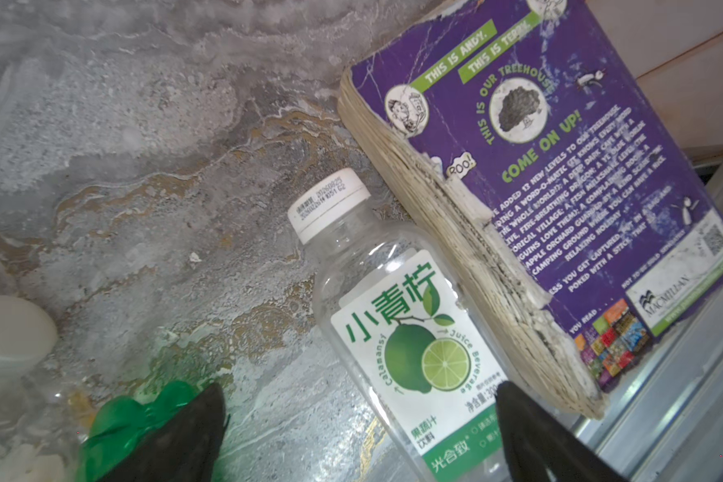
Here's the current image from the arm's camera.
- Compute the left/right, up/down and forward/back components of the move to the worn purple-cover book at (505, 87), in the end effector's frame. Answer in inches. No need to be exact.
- 3 inches to the right; 4 inches up; 4 inches forward
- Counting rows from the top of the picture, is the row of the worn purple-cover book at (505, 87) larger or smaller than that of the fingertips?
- smaller
